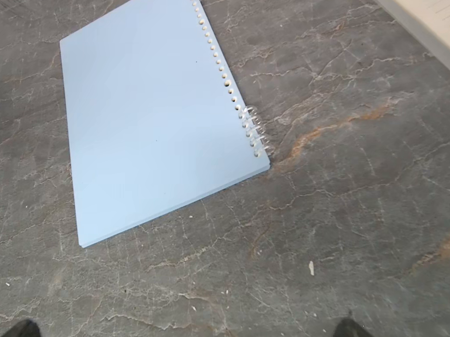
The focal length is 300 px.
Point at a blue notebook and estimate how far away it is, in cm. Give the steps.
Position in the image: (165, 137)
Opposite edges: (68, 136), (228, 68)
Apparent span = √((228 − 68)² + (136 − 68)²) = 174 px
Actual span ≈ 18.4 cm
Depth = focal length × actual span ÷ apparent span = 300 × 18.4 ÷ 174 = 31.7 cm
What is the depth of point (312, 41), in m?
0.276
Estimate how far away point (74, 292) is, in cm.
26.2
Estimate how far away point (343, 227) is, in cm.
21.3
